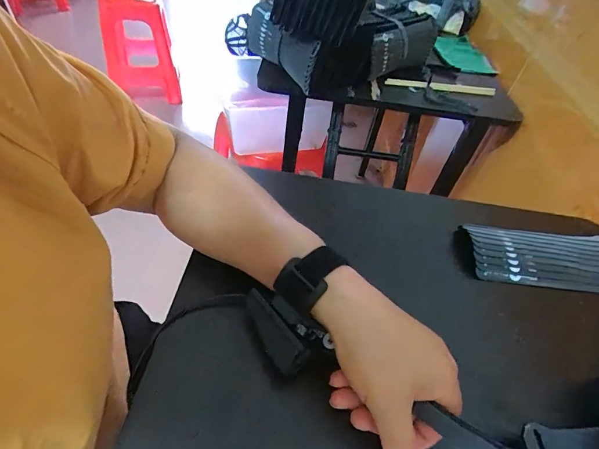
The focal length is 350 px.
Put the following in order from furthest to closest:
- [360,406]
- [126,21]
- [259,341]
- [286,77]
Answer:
1. [126,21]
2. [286,77]
3. [259,341]
4. [360,406]

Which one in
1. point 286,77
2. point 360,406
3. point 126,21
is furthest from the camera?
point 126,21

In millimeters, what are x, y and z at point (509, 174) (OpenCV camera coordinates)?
(450, -106, 753)

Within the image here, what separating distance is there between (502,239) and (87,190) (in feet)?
1.307

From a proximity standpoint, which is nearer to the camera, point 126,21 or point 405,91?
point 405,91

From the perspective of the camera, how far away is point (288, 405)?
11.58 inches

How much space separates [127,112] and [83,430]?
221mm

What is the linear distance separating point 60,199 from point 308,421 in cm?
24.5

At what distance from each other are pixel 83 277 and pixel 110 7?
169.8 cm

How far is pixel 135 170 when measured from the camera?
28.2 cm

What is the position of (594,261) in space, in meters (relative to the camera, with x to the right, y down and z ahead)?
(0.322, 0.041, 0.385)

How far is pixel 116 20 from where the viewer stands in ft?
4.987

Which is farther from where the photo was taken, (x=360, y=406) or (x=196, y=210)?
(x=196, y=210)

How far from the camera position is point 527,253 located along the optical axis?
380 millimetres

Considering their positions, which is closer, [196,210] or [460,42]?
[196,210]

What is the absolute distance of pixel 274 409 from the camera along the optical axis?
11.66 inches

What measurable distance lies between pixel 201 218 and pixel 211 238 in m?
0.019

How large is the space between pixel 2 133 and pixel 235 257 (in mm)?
177

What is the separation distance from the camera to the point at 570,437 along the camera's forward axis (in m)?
0.252

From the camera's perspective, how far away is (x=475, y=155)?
2.428ft

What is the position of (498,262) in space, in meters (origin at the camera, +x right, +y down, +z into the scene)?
(0.211, 0.040, 0.374)

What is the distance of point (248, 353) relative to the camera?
0.311m

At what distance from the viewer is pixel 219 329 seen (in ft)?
1.049
